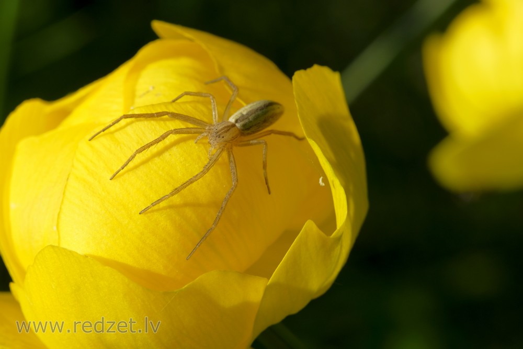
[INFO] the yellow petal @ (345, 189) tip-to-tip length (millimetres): 23
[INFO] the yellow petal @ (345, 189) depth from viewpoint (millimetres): 92
